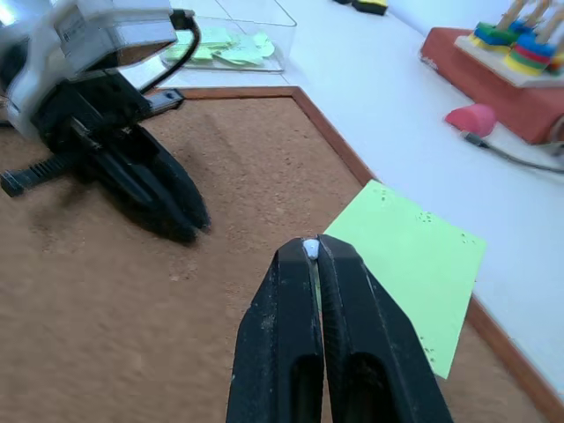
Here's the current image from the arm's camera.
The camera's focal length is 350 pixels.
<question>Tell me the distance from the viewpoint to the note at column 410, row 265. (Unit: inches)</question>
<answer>About 5.5 inches.</answer>
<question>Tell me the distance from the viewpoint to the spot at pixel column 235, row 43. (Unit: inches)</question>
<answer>About 15.8 inches.</answer>
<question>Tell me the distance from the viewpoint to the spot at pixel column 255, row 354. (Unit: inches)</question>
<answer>About 2.4 inches.</answer>
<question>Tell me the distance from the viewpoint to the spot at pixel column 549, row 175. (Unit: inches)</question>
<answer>About 15.6 inches.</answer>
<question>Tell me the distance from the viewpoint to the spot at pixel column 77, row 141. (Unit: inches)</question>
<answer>About 7.3 inches.</answer>
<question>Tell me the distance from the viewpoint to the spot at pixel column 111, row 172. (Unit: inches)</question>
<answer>About 7.3 inches.</answer>
